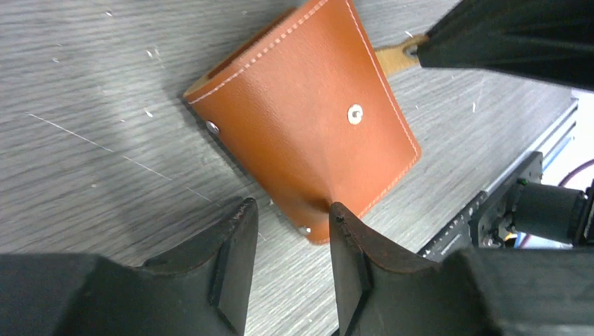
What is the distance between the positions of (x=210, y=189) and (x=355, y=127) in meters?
0.073

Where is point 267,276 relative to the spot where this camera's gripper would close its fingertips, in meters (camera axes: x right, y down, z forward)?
(-0.013, 0.041, 0.016)

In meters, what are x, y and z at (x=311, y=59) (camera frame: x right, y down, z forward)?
(0.006, -0.045, 0.123)

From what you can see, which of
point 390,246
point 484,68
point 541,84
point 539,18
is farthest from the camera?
point 541,84

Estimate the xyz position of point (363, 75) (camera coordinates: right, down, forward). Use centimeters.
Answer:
(3.0, -4.3, 13.7)

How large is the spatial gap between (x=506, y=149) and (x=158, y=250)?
38.6 cm

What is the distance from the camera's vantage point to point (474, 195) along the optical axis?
12.62 inches

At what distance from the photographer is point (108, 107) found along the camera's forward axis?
108 millimetres

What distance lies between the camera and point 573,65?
0.394ft

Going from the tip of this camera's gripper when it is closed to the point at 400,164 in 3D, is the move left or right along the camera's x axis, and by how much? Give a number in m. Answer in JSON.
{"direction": "right", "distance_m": 0.059}

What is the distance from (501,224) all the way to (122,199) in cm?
37.6

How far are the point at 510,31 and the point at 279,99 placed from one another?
9.3 centimetres

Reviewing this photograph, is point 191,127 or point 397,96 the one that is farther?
point 397,96

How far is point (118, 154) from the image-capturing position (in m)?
0.112

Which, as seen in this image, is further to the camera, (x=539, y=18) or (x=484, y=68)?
(x=484, y=68)

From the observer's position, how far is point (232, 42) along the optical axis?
132 mm

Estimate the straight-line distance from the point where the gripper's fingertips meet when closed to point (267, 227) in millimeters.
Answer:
21

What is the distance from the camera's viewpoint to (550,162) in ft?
1.570

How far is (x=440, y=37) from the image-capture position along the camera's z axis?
13.5cm

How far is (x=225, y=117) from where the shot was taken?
118 millimetres

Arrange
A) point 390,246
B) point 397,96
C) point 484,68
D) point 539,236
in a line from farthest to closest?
1. point 539,236
2. point 397,96
3. point 484,68
4. point 390,246

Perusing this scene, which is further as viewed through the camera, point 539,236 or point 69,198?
point 539,236

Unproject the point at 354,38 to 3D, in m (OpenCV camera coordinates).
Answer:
(0.025, -0.056, 0.129)

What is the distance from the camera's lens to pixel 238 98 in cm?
11.4

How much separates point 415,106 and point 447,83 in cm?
4.9

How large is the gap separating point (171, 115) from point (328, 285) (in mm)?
142

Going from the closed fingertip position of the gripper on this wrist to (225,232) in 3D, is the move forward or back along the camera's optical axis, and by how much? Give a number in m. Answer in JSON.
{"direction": "back", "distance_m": 0.051}
